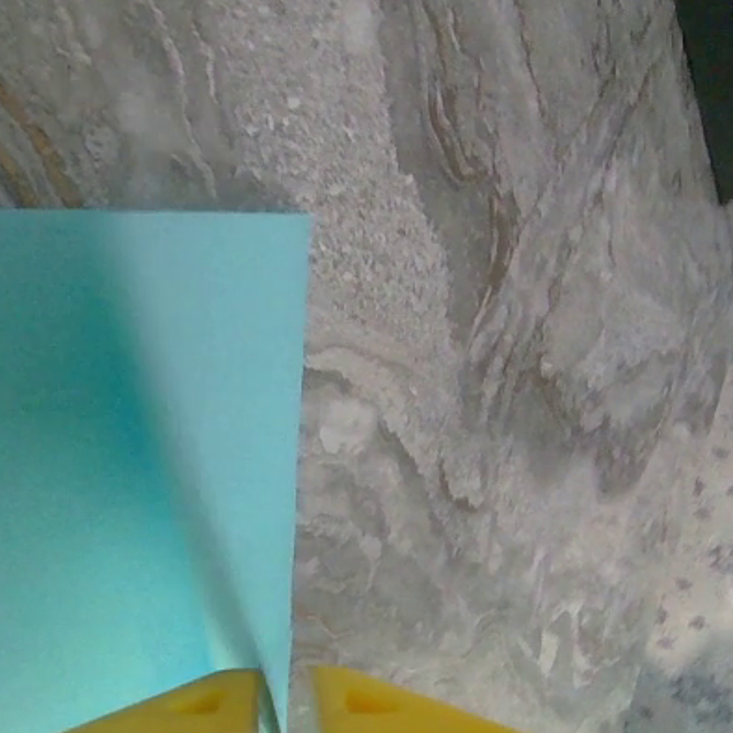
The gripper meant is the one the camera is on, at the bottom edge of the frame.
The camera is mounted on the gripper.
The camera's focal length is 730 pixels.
the light blue paper sheet located at 58,393 L/R of the fingertips: Left.
measured depth of the light blue paper sheet located at 58,393: 12 cm.
Wrist camera up/down from the gripper axis toward the light blue paper sheet located at 58,393: Up.
